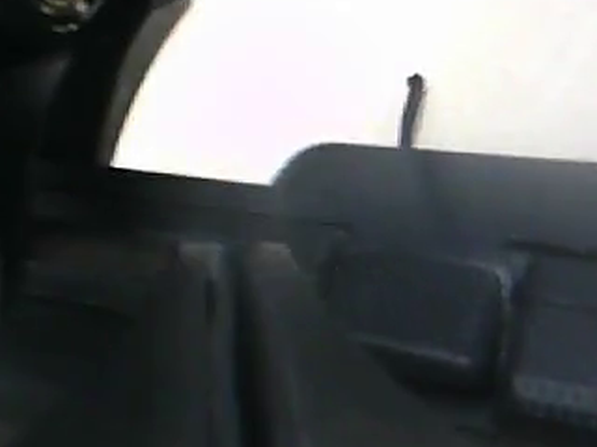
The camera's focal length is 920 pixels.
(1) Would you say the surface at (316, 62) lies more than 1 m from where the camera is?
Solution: no
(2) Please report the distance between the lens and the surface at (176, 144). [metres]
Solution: I'd estimate 0.559 m.
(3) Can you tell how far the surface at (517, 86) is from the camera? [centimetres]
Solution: 49.9 cm.
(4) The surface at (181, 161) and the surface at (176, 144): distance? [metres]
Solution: Just about 0.019 m.
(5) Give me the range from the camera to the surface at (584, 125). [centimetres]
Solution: Maybe 46.4 cm.
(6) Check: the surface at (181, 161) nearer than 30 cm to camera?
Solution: no
